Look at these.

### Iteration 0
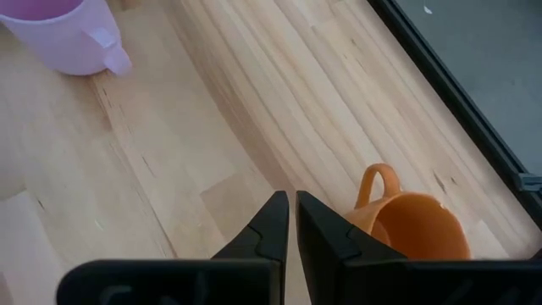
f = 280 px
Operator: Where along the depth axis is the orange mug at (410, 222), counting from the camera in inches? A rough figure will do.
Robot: 10
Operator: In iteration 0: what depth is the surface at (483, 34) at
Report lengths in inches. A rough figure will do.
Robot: 72
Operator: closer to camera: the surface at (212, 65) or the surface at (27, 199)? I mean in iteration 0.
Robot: surface at (27, 199)

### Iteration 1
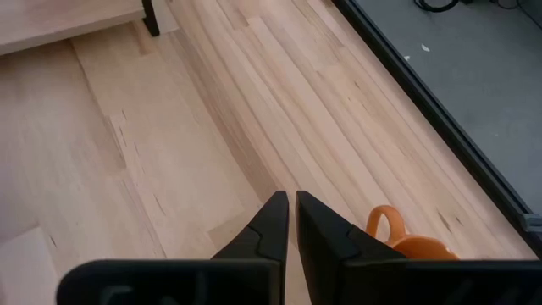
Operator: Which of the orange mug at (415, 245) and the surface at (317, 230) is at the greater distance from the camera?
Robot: orange mug at (415, 245)
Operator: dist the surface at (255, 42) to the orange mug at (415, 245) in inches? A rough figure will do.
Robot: 13
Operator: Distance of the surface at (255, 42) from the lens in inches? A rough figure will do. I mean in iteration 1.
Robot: 16

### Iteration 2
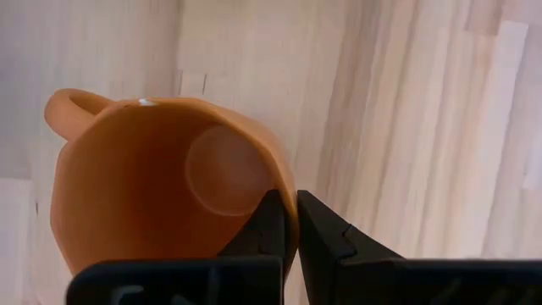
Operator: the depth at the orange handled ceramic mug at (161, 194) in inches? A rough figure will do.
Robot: 6
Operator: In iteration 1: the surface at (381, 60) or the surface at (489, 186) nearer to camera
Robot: surface at (489, 186)

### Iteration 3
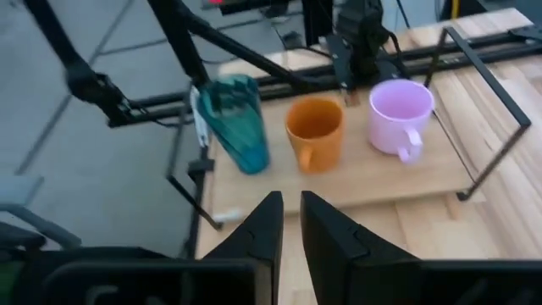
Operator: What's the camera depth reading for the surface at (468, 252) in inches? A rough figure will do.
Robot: 15
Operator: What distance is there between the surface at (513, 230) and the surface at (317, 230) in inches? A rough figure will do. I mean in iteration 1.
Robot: 16
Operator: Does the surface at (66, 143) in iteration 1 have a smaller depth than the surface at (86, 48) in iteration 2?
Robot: No
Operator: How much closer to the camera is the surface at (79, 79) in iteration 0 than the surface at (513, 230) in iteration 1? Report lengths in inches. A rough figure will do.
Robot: 2
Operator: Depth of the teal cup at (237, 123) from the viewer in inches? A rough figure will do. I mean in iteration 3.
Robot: 15
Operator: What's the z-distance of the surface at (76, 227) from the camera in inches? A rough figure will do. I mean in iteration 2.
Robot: 4
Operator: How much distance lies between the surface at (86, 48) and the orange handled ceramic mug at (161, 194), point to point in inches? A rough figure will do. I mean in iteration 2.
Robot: 5
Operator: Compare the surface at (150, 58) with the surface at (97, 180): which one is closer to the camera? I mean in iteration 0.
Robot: surface at (97, 180)
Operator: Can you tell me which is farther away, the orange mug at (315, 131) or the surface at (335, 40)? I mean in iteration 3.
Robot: surface at (335, 40)
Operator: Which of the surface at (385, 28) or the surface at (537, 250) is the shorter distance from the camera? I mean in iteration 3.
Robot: surface at (537, 250)
